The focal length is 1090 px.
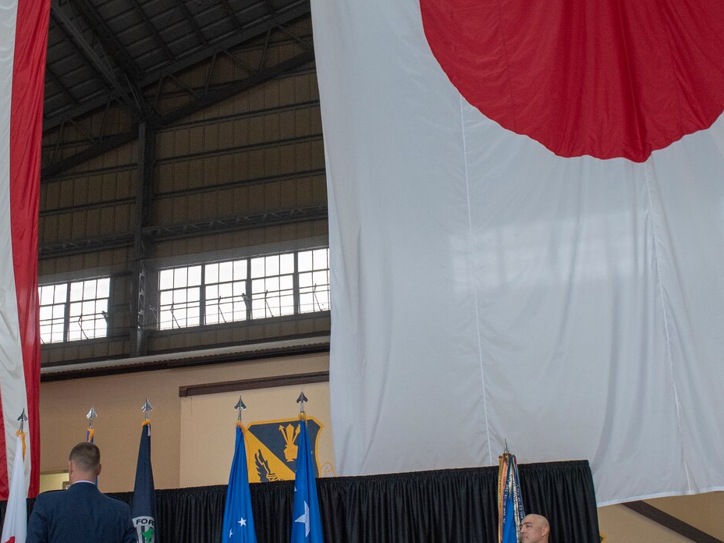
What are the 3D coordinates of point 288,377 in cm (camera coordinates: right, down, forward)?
(-66, 95, 962)

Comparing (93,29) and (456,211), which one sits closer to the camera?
(456,211)

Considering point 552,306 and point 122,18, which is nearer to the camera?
point 552,306

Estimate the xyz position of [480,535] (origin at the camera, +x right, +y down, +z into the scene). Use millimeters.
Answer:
(651, 1457, 5971)

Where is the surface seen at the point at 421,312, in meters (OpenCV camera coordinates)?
(0.32, 0.22, 5.82)

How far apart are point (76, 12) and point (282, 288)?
5.38m

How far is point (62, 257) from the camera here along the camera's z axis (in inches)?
754

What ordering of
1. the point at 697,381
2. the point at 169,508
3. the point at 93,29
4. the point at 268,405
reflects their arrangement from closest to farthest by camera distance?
the point at 697,381 < the point at 169,508 < the point at 268,405 < the point at 93,29

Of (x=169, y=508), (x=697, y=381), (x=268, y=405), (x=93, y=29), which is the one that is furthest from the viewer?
(x=93, y=29)

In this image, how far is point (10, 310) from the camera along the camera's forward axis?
6.32 meters

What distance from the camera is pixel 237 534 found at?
6.05 m

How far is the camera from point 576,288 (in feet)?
18.5

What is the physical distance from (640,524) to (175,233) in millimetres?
12118

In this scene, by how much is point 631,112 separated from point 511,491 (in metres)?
2.09

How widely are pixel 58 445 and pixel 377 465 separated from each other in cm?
545

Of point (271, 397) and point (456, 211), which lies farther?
point (271, 397)

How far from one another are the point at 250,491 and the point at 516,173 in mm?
2356

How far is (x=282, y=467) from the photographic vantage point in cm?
939

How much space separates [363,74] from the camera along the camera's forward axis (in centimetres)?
623

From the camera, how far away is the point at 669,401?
5.37m

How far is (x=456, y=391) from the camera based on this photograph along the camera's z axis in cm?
570

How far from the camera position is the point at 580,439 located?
216 inches

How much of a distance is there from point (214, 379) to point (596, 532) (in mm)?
4968
